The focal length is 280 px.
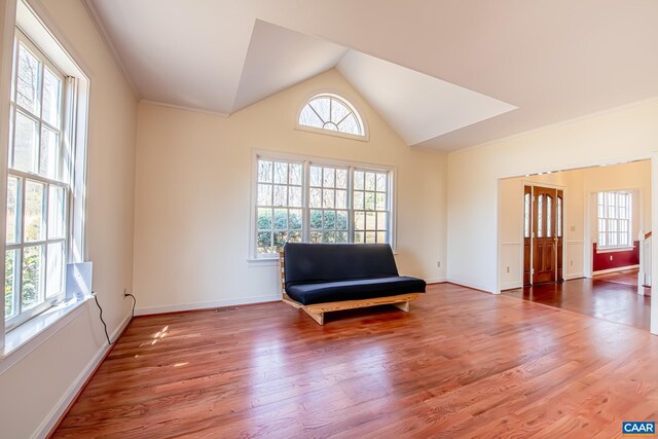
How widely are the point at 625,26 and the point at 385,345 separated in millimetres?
3172

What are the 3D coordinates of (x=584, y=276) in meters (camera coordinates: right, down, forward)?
(5.69, 1.26, 6.33)

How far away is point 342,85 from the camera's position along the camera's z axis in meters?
4.62

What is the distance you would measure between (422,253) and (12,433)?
17.0 feet

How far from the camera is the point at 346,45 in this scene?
7.97 feet

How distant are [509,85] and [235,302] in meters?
4.18

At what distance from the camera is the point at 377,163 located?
491 centimetres

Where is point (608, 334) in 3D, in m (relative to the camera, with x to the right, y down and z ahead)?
(2.93, 1.21, 2.98)

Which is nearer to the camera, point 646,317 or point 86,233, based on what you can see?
point 86,233

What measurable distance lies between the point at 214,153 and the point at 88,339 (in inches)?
97.1

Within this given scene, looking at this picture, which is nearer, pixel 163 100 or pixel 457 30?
pixel 457 30

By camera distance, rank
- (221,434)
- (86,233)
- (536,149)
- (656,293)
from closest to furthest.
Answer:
1. (221,434)
2. (86,233)
3. (656,293)
4. (536,149)

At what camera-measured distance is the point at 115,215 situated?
2707 mm

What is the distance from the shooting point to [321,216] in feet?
14.8

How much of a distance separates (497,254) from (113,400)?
17.0 ft

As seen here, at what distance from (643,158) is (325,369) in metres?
4.12

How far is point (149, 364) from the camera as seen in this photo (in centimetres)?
228

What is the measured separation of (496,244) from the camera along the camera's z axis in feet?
15.6

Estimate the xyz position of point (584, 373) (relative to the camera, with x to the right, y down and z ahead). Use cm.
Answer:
(197, 119, 219)

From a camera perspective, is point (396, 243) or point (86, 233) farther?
point (396, 243)

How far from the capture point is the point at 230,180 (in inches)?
153

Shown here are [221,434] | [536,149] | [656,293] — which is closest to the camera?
[221,434]

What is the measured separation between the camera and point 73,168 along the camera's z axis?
195cm
